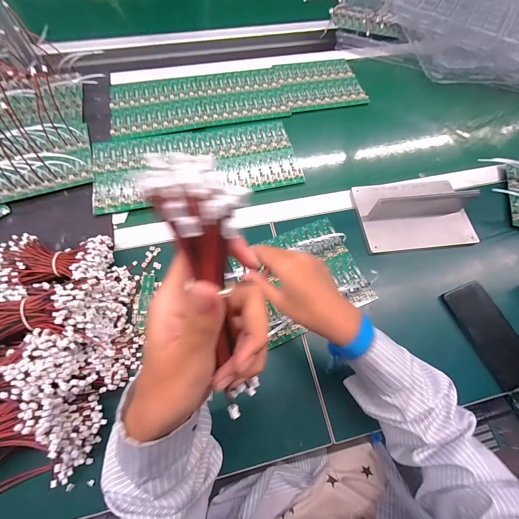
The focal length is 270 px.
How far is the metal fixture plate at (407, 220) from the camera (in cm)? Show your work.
Endpoints: (352, 203), (479, 192)
Real span ≈ 22.8 cm
Span in pixels = sqrt((479 - 352)^2 + (203 - 192)^2) = 127 px
Distance = focal length * real span / span in pixels = 270 * 22.8 / 127 = 48.5 cm
